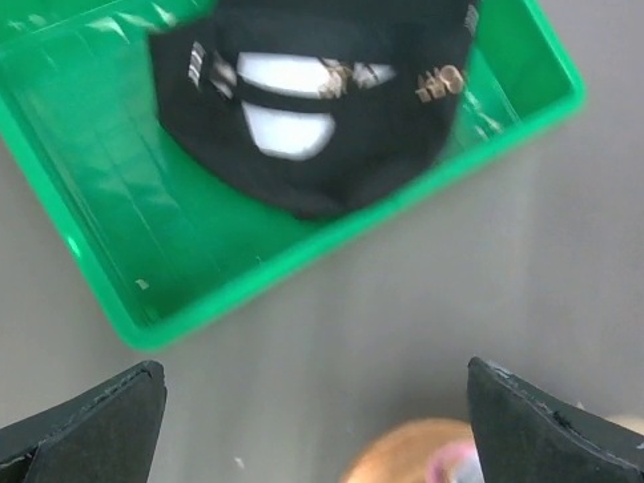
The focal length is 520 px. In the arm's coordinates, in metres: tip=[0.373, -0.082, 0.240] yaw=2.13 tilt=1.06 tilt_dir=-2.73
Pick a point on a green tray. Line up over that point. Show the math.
Green tray: pixel (172, 248)
Going straight down, the gripper lands at: (238, 386)
Error right in the image ≈ -0.049 m
Error up in the image ≈ 0.095 m
Image right, in the arm's axes = (cos(yaw), sin(yaw)) = (cos(2.13), sin(2.13)) = (-0.531, 0.848)
Image up, in the arm's axes = (-sin(yaw), cos(yaw)) = (-0.848, -0.531)
Move = error right * image right + error up * image up = -0.049 * (-0.531, 0.848) + 0.095 * (-0.848, -0.531) = (-0.055, -0.092) m
Target = tip + move = (0.373, -0.082) + (-0.055, -0.092) = (0.318, -0.174) m
Length of the move = sqrt((-0.055)^2 + (-0.092)^2) = 0.107 m
Lined up before the move (within 0.02 m)? 0.107 >= 0.02, so no
